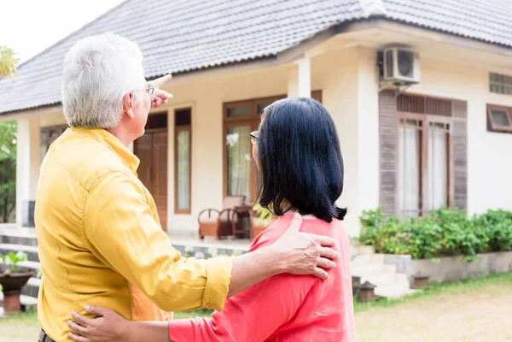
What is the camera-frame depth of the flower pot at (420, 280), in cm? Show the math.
Edge pixels: (410, 280), (429, 280)
Actual span parallel to the image plane ≈ 22.6 cm
Span in pixels = 429 - 410 = 19 px
Focal length ≈ 670 px
Distance = focal length × actual span / span in pixels = 670 × 22.6 / 19 = 796.9 cm
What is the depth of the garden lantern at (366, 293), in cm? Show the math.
Edge pixels: (366, 281), (366, 302)
Actual span parallel to the image plane ≈ 23.7 cm
Span in pixels = 302 - 281 = 21 px
Distance = focal length × actual span / span in pixels = 670 × 23.7 / 21 = 756.1 cm
